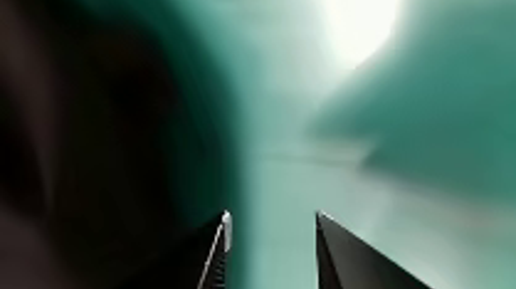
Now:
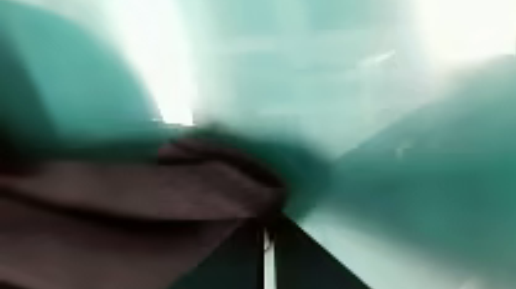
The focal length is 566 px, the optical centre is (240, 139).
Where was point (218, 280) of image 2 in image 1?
on the gripper
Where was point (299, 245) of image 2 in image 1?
on the gripper
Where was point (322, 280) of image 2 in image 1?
on the gripper
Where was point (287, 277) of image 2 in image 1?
on the gripper
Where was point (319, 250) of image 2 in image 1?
on the gripper
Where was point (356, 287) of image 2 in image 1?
on the gripper
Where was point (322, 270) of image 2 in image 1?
on the gripper
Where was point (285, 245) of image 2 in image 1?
on the gripper
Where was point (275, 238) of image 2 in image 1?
on the gripper
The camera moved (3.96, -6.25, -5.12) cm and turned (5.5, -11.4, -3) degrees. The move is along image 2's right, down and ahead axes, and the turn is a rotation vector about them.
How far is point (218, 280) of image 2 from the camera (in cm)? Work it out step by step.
In image 1: it moves with the camera, so can't triangulate
Depth by eye: about 12.0 cm
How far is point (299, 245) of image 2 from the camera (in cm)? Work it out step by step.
In image 1: it moves with the camera, so can't triangulate
Depth by eye: about 13.9 cm
